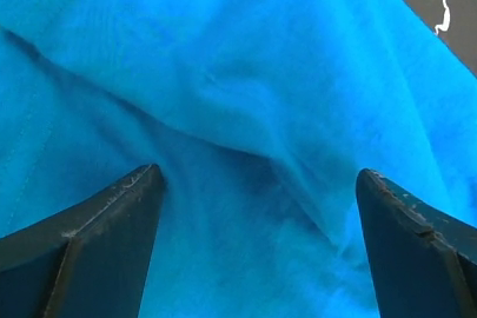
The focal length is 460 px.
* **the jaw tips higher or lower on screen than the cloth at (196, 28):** lower
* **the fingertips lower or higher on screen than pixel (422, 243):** higher
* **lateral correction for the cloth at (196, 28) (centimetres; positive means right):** -2.0
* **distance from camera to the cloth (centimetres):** 14.5
